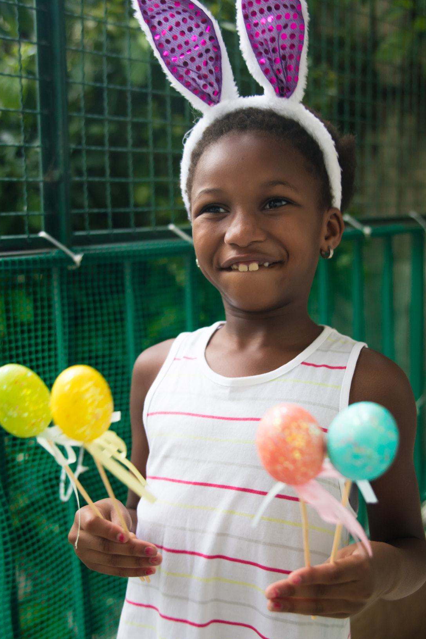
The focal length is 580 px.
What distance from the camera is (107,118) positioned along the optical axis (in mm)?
1433

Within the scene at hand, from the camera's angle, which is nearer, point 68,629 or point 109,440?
point 109,440

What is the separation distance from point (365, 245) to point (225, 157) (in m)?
1.84

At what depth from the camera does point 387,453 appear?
0.70 meters

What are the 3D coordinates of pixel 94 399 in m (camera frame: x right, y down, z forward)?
(-0.16, 0.11, 0.78)

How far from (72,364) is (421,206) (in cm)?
205

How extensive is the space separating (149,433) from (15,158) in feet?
4.33

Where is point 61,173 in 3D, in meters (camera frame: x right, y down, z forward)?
(-0.37, -0.35, 1.40)

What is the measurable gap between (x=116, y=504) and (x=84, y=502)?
673 millimetres

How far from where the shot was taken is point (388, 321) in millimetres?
2276

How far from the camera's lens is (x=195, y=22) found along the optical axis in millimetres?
1002

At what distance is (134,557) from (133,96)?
1882 mm

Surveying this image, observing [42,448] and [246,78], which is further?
[246,78]

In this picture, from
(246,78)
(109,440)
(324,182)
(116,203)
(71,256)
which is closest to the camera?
(109,440)

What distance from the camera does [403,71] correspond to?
2507 millimetres

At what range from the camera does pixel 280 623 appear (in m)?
0.99

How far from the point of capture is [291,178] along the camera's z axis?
98 centimetres

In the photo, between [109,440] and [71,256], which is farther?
[71,256]

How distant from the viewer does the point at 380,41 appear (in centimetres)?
241

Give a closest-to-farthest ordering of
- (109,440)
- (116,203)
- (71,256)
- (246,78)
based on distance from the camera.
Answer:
(109,440) < (71,256) < (246,78) < (116,203)

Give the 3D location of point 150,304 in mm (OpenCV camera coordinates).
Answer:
(-178, -45, 1670)

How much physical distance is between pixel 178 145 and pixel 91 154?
0.38m

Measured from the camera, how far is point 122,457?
854 mm
